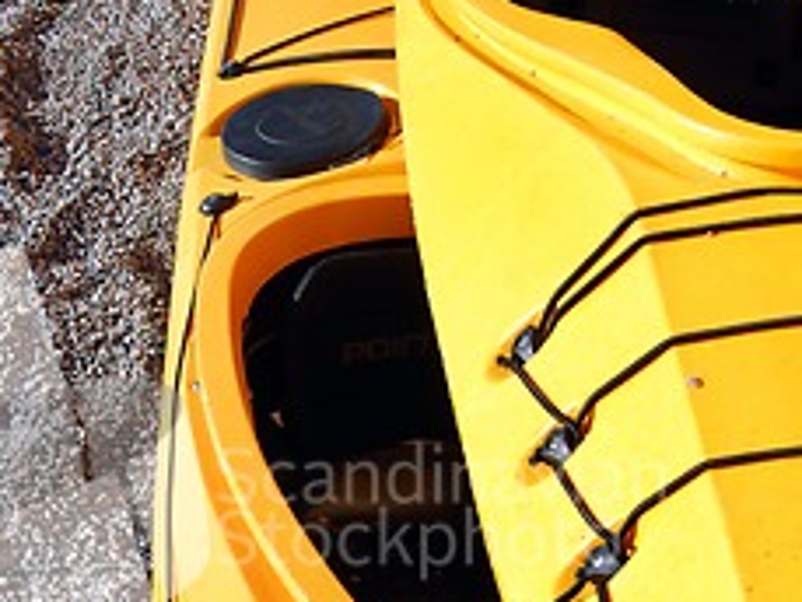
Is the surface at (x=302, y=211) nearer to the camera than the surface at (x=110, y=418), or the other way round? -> surface at (x=302, y=211)
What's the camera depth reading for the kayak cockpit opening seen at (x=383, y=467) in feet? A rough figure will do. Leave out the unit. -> 13
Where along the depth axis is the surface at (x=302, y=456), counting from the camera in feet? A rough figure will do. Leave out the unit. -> 13
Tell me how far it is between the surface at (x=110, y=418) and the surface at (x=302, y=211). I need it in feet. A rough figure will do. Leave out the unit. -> 2
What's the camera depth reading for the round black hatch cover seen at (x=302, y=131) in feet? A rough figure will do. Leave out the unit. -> 12
